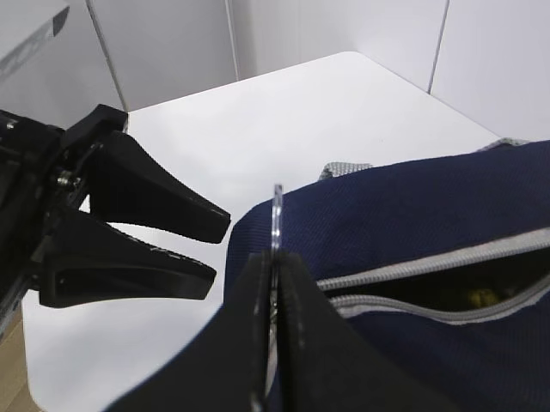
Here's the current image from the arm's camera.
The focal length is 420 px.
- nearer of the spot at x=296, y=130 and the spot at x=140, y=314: the spot at x=140, y=314
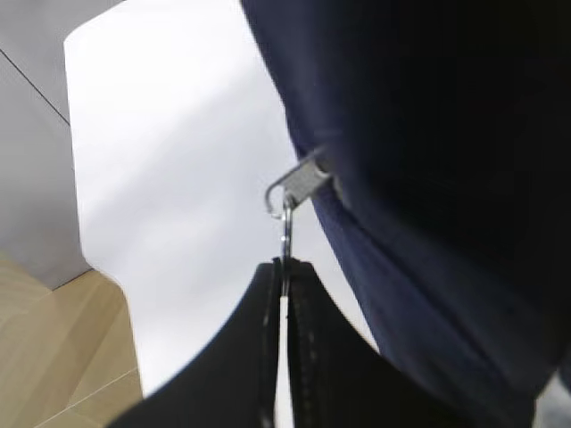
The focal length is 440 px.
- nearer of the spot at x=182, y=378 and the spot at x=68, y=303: the spot at x=182, y=378
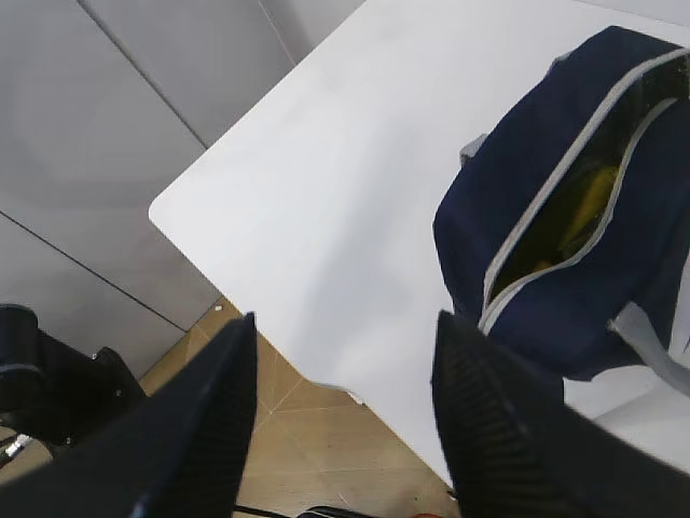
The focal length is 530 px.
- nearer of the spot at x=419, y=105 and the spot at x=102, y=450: the spot at x=102, y=450
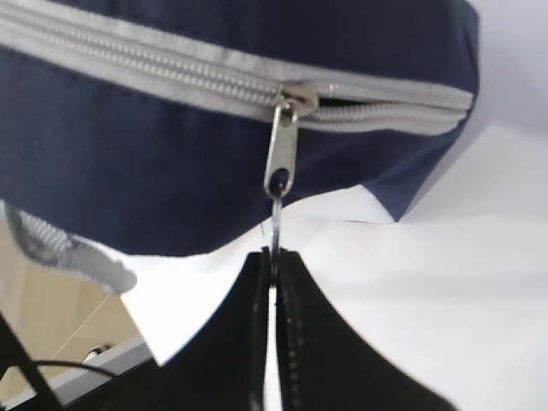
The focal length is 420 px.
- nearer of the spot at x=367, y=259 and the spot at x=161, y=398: the spot at x=161, y=398
